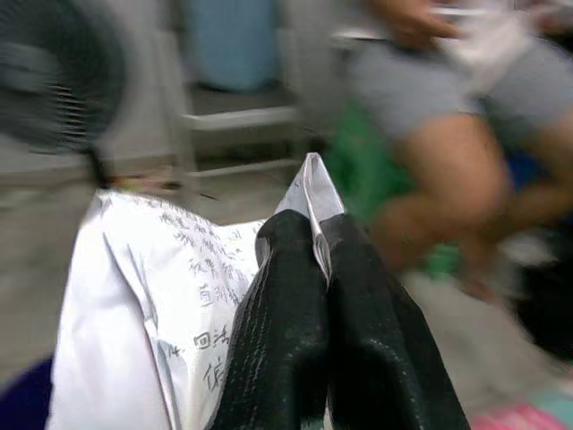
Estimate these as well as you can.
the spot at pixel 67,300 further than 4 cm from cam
Yes.

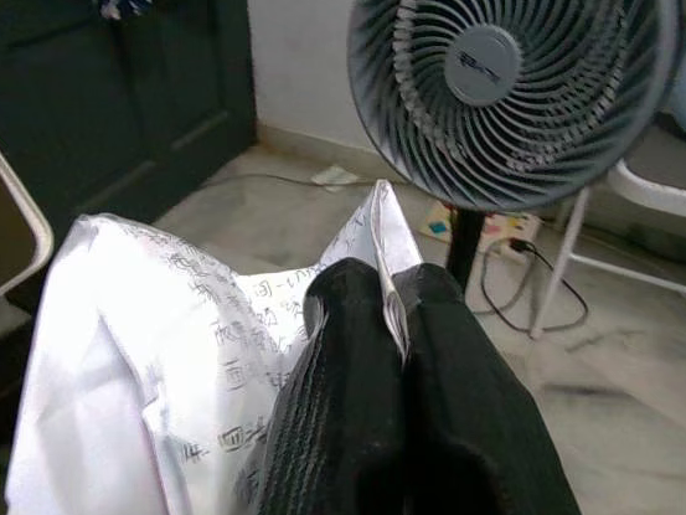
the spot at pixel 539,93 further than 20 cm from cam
Yes.

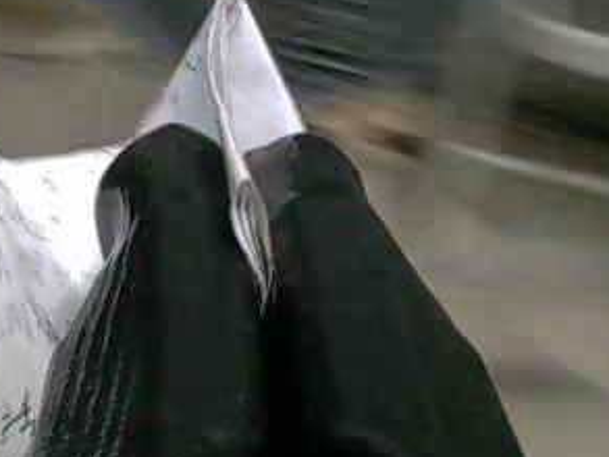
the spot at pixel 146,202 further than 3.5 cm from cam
Yes.

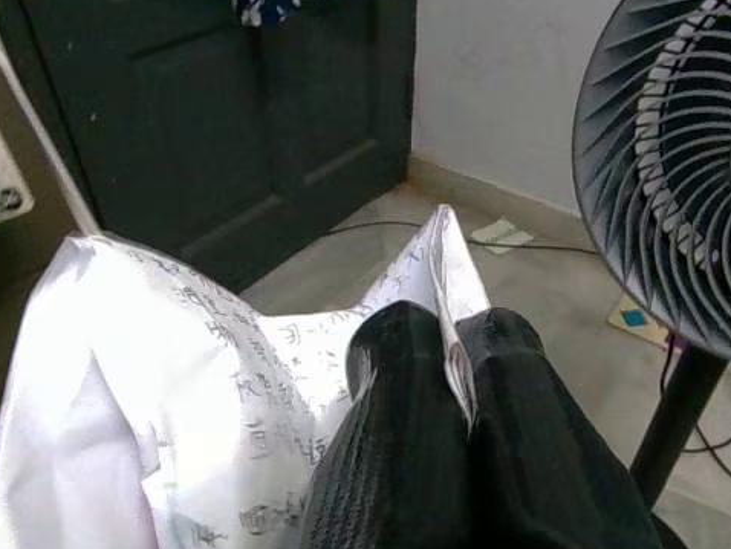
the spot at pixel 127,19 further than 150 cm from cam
No.

